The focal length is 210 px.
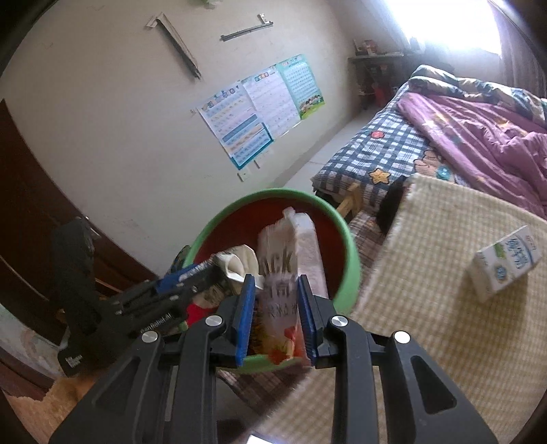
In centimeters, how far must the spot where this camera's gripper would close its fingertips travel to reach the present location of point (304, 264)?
2.7

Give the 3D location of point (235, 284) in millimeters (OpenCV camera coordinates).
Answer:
(-36, 50, 188)

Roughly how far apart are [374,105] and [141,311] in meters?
2.961

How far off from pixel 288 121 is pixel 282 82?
13.83 inches

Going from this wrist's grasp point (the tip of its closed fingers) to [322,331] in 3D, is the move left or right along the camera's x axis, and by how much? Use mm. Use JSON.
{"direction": "right", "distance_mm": 18}

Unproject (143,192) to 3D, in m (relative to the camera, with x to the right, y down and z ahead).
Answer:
(-0.823, -0.236, 1.126)

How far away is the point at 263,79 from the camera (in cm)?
132.0

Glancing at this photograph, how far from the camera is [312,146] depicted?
1903 millimetres

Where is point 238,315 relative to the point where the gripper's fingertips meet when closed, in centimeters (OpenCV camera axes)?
(-1.6, -0.1, -4.7)

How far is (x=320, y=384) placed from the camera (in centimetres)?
17.4

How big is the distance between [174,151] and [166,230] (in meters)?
0.534

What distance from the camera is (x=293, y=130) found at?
169.5 cm

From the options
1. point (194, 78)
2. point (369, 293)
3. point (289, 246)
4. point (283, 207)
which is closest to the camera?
point (289, 246)

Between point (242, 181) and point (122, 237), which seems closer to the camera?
point (122, 237)

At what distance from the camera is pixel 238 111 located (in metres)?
1.320

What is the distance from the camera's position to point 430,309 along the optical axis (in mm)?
170

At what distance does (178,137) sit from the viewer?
44.95 inches

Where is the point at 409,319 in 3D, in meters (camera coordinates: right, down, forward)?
(0.144, 0.095, 0.177)

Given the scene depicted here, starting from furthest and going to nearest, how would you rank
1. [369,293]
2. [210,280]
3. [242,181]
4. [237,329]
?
[242,181], [369,293], [210,280], [237,329]

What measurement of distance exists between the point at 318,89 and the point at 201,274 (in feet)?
6.988

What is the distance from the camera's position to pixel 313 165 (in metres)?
1.850

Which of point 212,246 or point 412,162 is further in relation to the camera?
point 412,162

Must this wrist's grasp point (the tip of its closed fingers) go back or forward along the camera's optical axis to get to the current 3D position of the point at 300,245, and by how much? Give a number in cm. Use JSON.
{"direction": "forward", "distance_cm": 2.0}

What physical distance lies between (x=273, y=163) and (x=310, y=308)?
5.607 feet

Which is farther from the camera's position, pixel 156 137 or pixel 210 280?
pixel 156 137

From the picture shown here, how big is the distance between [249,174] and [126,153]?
92.3cm

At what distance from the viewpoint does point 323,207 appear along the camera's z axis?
0.254 m
